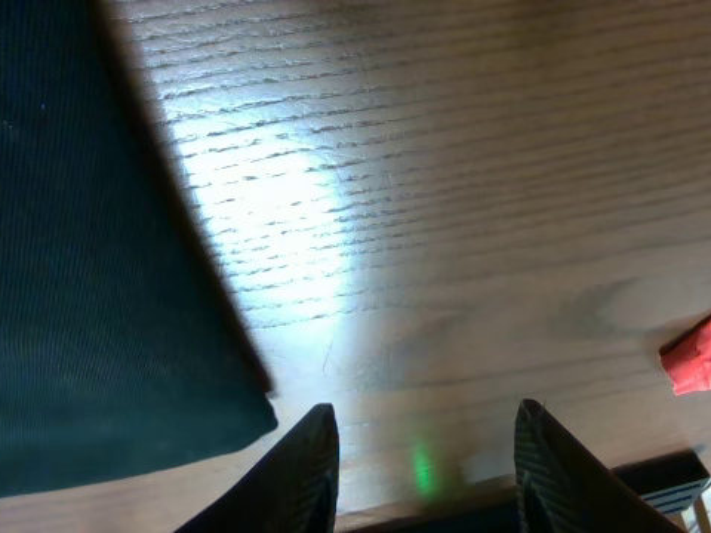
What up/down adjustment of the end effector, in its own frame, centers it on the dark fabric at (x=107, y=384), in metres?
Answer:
It's 0.041 m down in the gripper's frame.
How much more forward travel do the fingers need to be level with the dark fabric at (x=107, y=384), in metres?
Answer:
The dark fabric at (x=107, y=384): 0.068 m.
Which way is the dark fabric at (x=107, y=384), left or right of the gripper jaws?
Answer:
Going by the photo, left.
